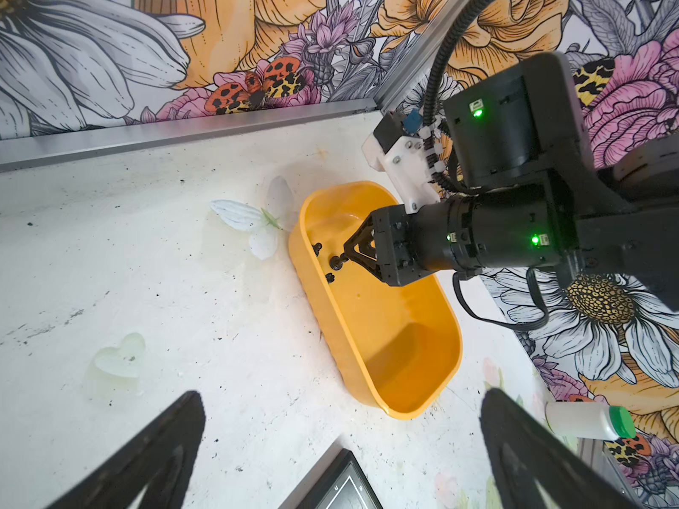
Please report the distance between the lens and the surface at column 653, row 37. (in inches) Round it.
14 inches
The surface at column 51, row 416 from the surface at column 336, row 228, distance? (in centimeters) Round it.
31 centimeters
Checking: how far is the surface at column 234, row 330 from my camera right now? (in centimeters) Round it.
29 centimeters
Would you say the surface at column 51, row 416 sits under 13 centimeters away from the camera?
no
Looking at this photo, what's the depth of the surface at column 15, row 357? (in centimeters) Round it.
21 centimeters
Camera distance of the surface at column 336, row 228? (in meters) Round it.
0.40 meters
